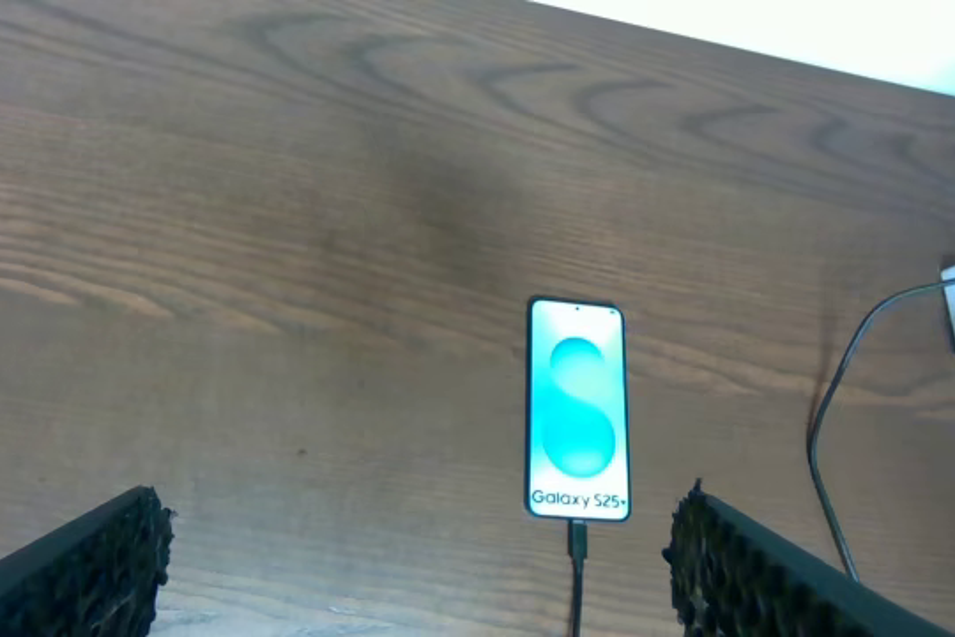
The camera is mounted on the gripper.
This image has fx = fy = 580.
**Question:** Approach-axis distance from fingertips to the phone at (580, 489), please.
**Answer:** 23.5 centimeters

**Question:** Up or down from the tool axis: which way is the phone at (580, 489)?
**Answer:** down

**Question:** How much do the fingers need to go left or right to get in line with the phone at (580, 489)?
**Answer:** right: 10.8 centimeters

